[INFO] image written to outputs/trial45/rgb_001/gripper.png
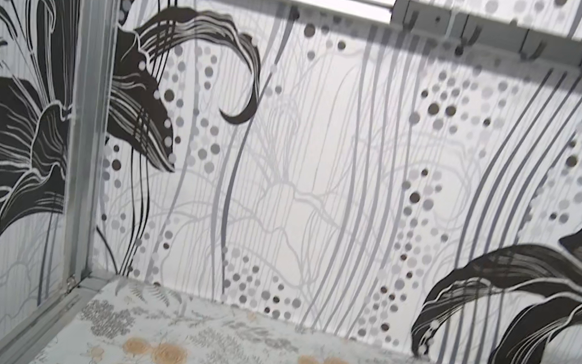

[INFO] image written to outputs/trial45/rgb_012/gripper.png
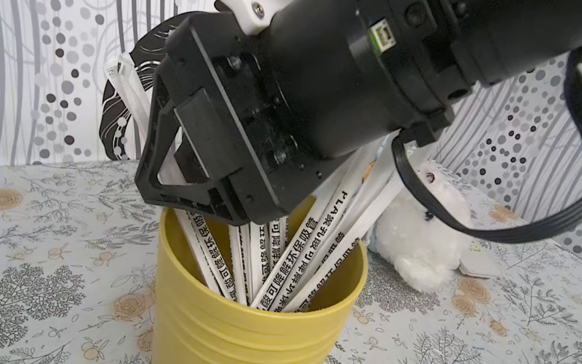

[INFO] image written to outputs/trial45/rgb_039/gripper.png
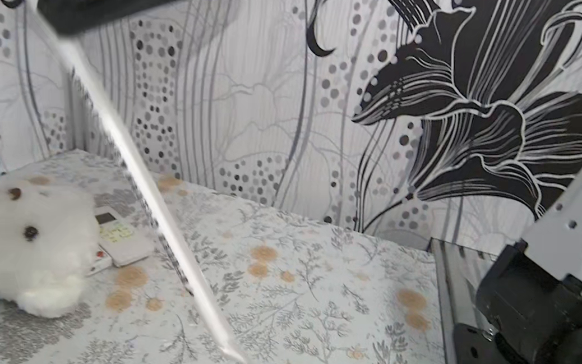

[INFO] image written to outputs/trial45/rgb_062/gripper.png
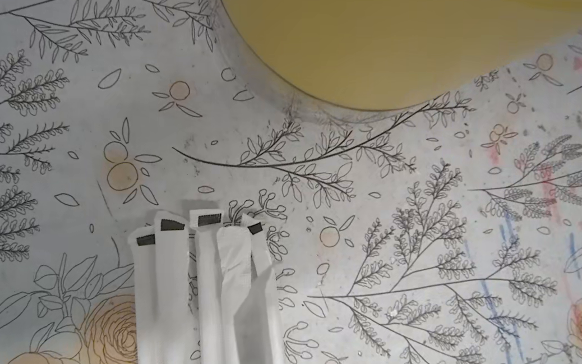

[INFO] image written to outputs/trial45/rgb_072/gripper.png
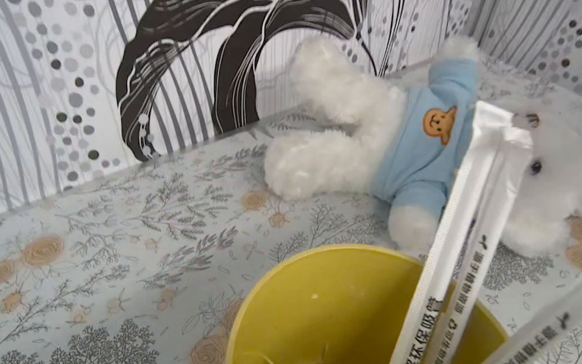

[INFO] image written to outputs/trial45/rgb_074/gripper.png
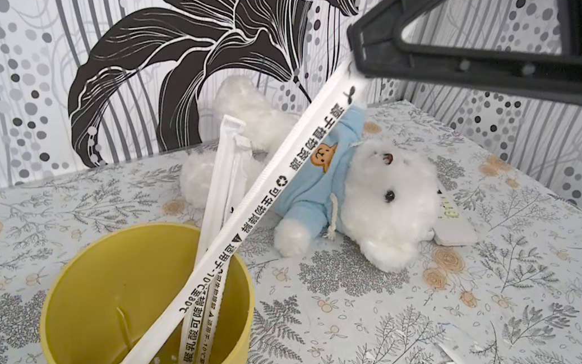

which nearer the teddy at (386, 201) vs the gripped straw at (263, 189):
the gripped straw
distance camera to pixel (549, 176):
27.6 in
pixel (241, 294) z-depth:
9.1 in
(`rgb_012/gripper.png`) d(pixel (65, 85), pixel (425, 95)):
19.1 in
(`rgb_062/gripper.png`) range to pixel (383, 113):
7.0 in
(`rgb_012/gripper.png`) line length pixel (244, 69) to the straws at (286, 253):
5.1 in
